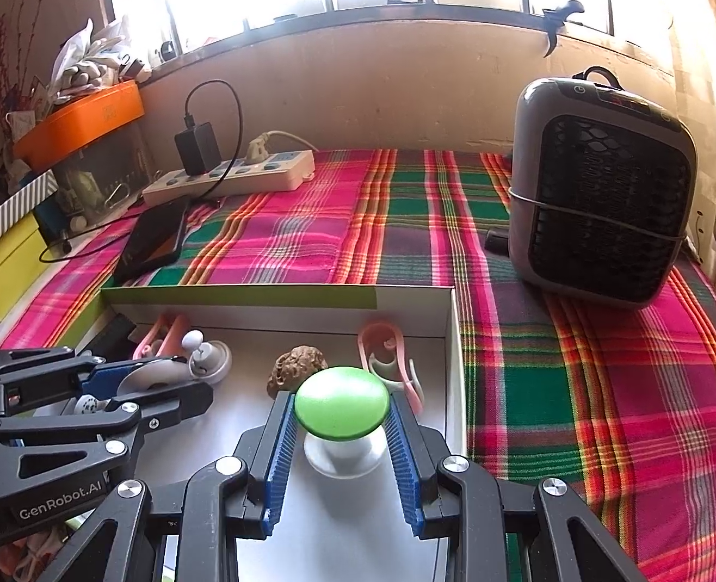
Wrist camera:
depth of the surface at column 294, row 261
Answer in a sentence.
It's 24.9 cm away.
For the surface at column 436, row 86 and the surface at column 306, row 442, how much farther from the camera is the first? Answer in a sentence.
The surface at column 436, row 86 sits 27.4 cm further back.
Which sits closer to the camera, the surface at column 205, row 371 or the surface at column 498, row 279, in this frame? Answer in a sentence.
The surface at column 205, row 371 sits closer.
Is the surface at column 281, row 414 or is the surface at column 312, row 293 the farther one from the camera? Answer in a sentence.
The surface at column 312, row 293 is more distant.
Q: distance between the surface at column 312, row 293 and the surface at column 294, row 261? Tell me briefly.
Best guess: 8.8 cm.
